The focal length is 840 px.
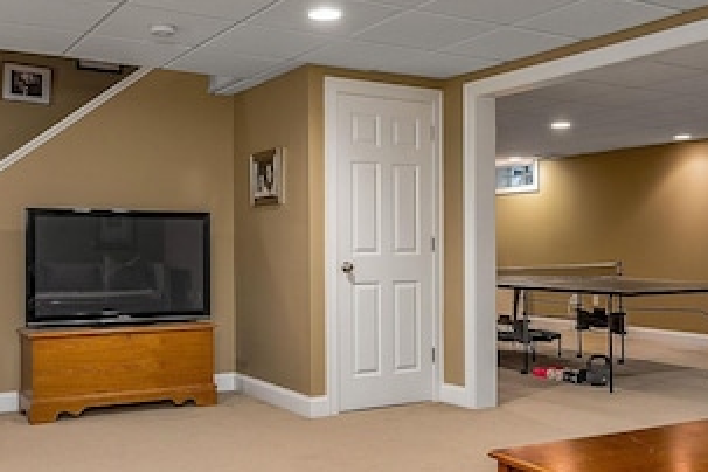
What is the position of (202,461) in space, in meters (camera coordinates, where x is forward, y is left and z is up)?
(4.10, 0.76, -1.12)

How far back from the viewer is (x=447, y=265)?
568 cm

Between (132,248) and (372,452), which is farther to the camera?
(132,248)

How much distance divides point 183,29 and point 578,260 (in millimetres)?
7749

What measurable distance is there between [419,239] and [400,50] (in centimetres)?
135

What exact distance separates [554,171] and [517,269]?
1.45 meters

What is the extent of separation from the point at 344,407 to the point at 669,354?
4.54 metres

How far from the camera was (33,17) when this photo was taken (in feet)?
13.5

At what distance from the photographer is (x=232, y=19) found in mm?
4233

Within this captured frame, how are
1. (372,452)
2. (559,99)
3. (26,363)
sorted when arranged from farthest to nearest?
(559,99)
(26,363)
(372,452)

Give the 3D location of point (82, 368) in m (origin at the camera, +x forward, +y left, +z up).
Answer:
(5.10, 1.69, -0.82)

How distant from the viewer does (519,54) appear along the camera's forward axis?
5.01m

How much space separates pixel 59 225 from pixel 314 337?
1.77 metres

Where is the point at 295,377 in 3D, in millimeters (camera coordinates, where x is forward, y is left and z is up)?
(5377, 383, -917)

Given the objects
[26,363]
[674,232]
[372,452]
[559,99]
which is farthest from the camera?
[674,232]

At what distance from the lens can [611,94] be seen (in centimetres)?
642

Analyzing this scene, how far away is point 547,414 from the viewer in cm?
535

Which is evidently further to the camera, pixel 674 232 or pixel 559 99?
pixel 674 232

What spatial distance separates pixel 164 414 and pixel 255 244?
1358 mm

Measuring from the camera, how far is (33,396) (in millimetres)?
4928

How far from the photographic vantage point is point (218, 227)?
20.1 ft

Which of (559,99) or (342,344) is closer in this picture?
(342,344)

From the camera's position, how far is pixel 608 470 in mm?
2294
